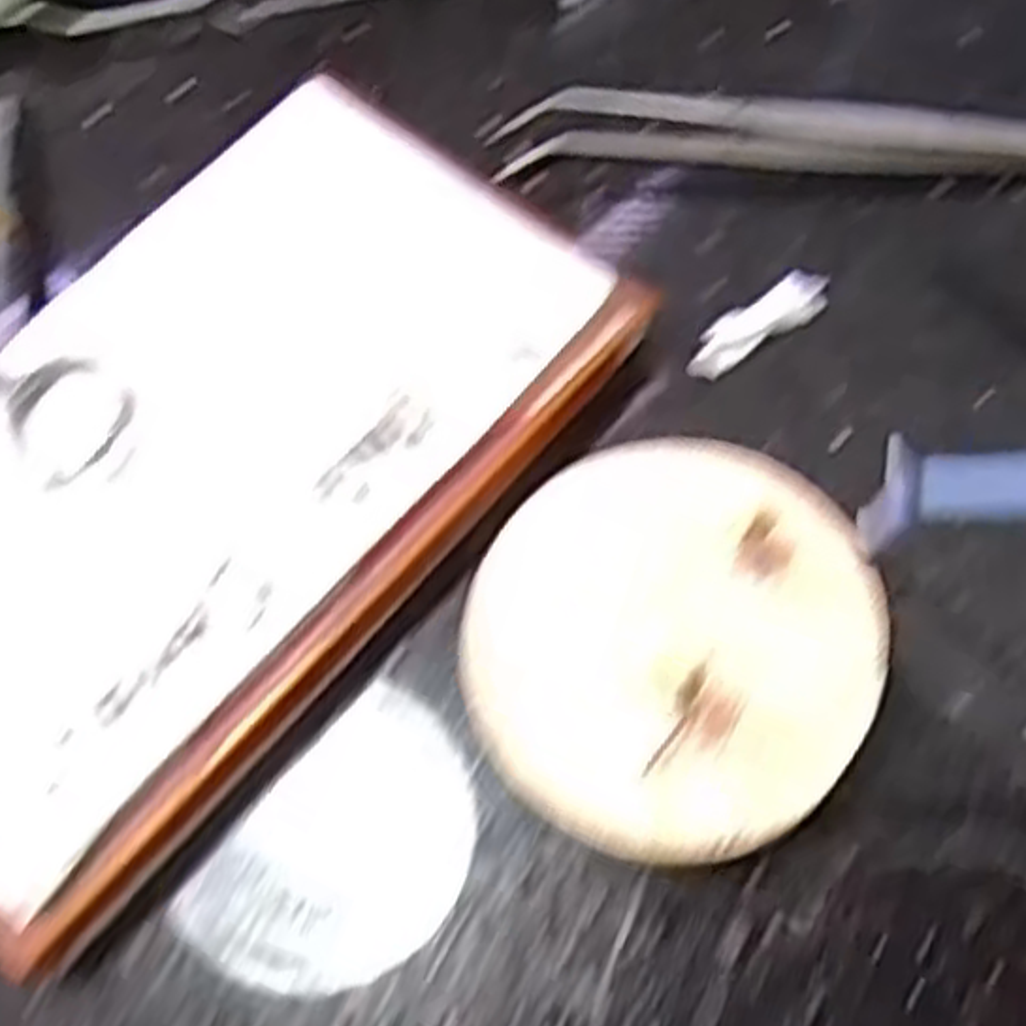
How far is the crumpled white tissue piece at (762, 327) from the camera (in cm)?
25.1
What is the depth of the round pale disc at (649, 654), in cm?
21.7
